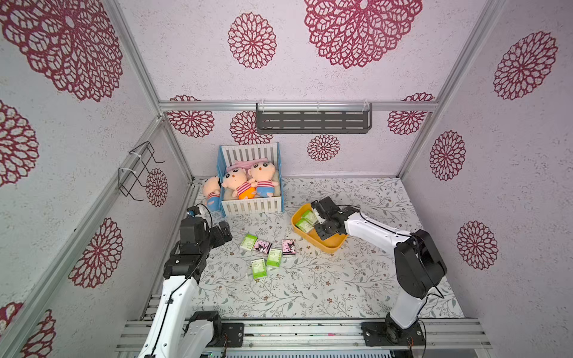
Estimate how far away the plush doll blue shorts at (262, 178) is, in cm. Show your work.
Edge pixels: (259, 161), (266, 196)
True size: about 16.9 cm
Apparent size = sqrt((266 - 259)^2 + (196 - 161)^2) = 36 px
Focal length: about 220 px
Depth = focal length * true size / apparent size = 220 * 16.9 / 36 = 103.3 cm
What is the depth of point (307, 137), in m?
1.10
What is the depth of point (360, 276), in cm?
89.3
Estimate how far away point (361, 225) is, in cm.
60.8
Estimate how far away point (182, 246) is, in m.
0.57
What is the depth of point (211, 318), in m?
0.65
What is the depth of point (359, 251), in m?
0.96
